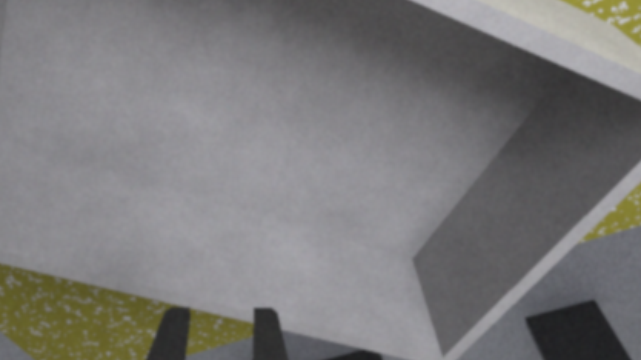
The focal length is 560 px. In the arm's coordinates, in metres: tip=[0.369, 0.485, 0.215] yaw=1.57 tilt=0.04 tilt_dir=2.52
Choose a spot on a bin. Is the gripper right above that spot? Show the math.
Bin: at (251, 90)
Spot straight below the gripper: (233, 72)
Offset right in the picture ≈ 0.008 m
Offset up in the picture ≈ -0.009 m
Picture right, in the arm's axes = (cos(yaw), sin(yaw)) = (cos(1.57), sin(1.57)) = (0.001, 1.000)
Picture up, in the arm's axes = (-sin(yaw), cos(yaw)) = (-1.000, 0.001)
Move = offset right * picture right + offset up * picture up = 0.008 * (0.001, 1.000) + (-0.009) * (-1.000, 0.001) = (0.009, 0.008) m
New position = tip + move = (0.369, 0.485) + (0.009, 0.008) = (0.378, 0.493) m
Distance to move = sqrt(0.009^2 + 0.008^2) = 0.012 m
Lined up (within 0.02 m)? 0.012 < 0.02, so yes
